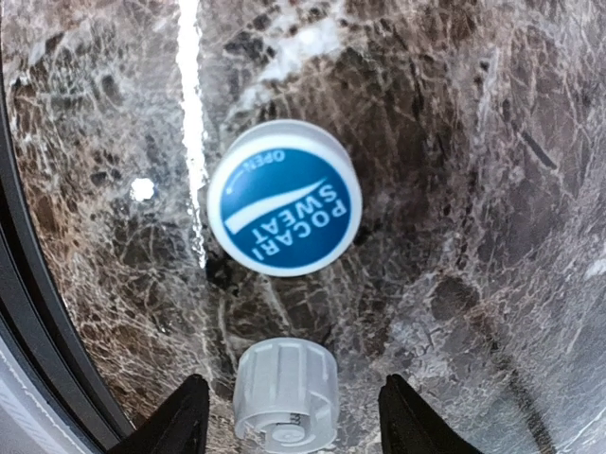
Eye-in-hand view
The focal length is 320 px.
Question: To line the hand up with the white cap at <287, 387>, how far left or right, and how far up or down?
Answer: 0.2 cm to the left, 1.5 cm up

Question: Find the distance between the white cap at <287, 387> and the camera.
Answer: 7.9 cm

